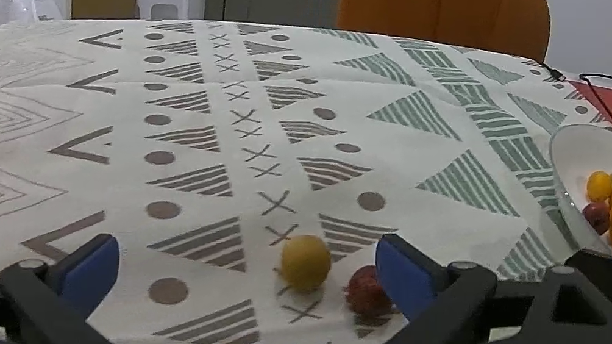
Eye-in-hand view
less depth (the counter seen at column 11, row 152 vs the yellow fruit): The yellow fruit.
width across the yellow fruit: 2.5 cm.
